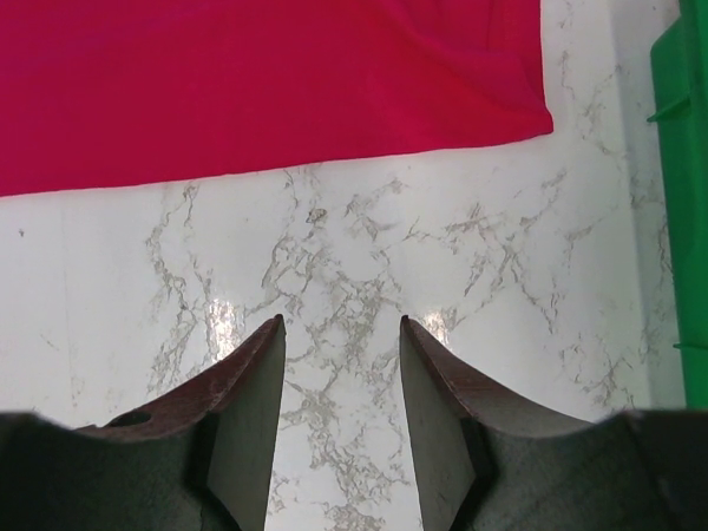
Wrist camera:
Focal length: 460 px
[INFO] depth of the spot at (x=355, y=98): 27.3 centimeters.
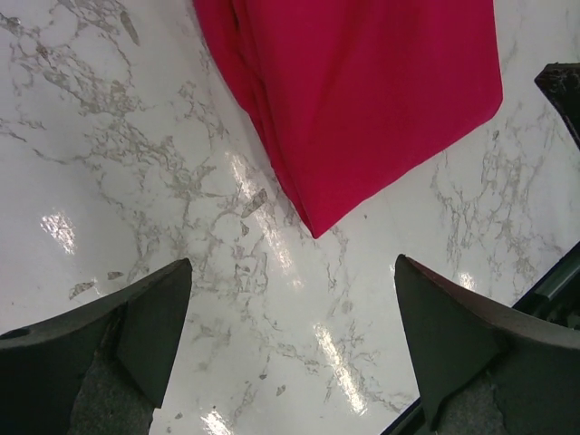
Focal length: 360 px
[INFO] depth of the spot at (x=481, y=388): 7.9 centimeters.
